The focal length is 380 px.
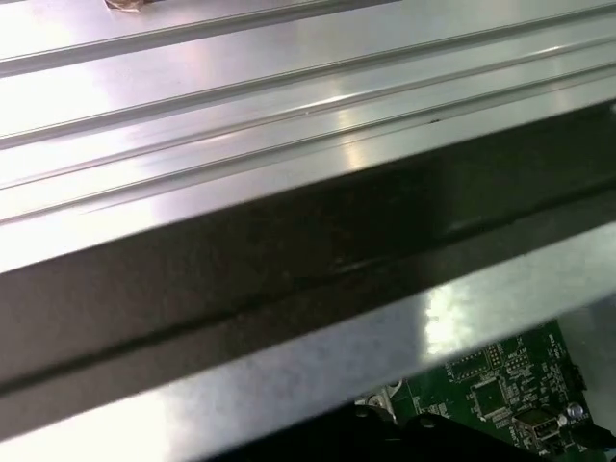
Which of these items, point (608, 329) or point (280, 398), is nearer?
point (280, 398)

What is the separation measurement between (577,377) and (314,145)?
0.182 meters

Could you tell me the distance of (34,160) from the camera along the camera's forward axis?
0.619ft

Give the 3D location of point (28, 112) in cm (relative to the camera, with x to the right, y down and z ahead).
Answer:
(-14.0, -6.2, 19.0)

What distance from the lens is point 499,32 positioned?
23.7 cm

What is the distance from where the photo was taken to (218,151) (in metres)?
0.201

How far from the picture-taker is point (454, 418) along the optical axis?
18.5 cm

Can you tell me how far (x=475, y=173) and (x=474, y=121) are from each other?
0.712ft

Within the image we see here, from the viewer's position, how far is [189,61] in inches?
8.10

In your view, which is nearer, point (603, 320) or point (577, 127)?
point (577, 127)

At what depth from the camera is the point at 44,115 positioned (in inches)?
7.52

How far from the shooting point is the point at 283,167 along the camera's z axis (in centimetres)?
20.5

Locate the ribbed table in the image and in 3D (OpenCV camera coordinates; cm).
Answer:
(290, 96), at (-0.9, -7.7, 21.3)

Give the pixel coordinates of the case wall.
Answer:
[290, 261]

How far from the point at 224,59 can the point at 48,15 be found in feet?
0.299

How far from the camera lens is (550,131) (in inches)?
1.43

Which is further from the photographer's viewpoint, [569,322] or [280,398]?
[569,322]

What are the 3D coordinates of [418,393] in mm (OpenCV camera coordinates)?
(54, 77, 184)

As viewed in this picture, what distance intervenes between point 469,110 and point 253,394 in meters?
0.235
